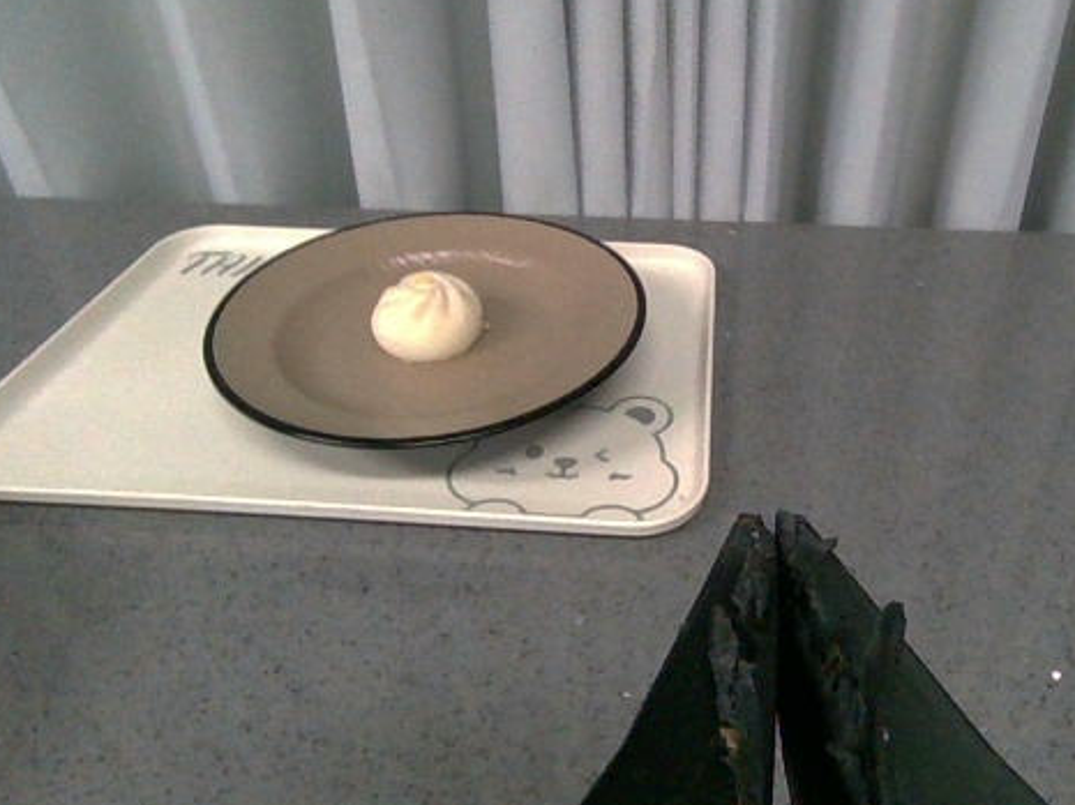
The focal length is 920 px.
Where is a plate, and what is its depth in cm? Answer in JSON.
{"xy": [291, 356], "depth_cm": 47.1}
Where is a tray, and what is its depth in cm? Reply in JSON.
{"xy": [111, 420], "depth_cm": 46.8}
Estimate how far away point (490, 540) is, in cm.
40.2
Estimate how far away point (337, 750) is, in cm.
31.6
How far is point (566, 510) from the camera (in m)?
0.416
